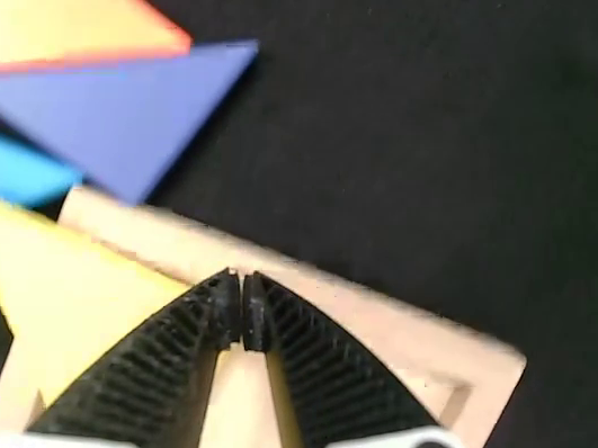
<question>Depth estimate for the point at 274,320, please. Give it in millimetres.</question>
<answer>112 mm.</answer>
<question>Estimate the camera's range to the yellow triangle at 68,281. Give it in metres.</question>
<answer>0.125 m.</answer>
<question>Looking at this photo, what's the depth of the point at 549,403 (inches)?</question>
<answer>6.0 in.</answer>
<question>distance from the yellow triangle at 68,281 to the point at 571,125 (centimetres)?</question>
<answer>13.5 cm.</answer>
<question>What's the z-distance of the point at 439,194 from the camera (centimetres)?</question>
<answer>13.6 cm.</answer>
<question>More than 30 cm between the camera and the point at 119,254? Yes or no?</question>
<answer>No.</answer>
